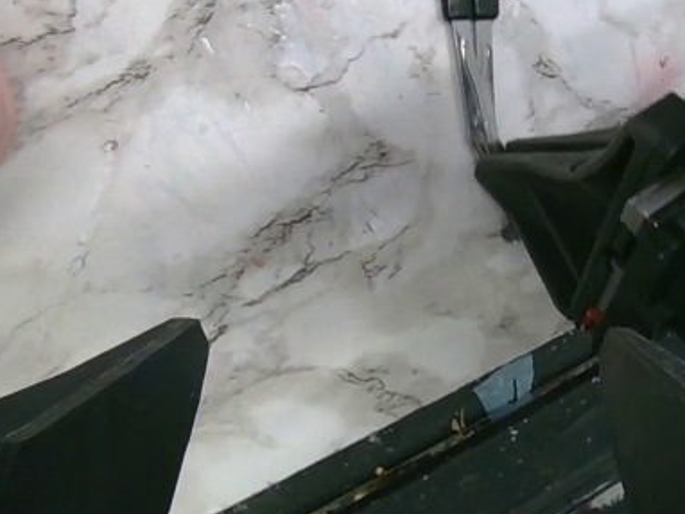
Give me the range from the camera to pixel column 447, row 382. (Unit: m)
The distance between the lens and pixel column 447, row 382 is 0.316m.
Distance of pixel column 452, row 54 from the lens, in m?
Along the camera's viewing axis, pixel column 452, row 54 is 0.295m out.
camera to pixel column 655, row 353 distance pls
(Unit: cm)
Measured from the camera, pixel column 655, row 353 is 11.7cm away.
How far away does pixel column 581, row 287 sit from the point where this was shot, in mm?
From where the picture was taken, pixel column 581, row 287 is about 240mm away.
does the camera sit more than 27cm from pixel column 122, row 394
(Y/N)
N.
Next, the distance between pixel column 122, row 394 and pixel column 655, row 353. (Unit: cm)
The distance from pixel column 122, row 394 to pixel column 655, row 353 is 8.9cm.
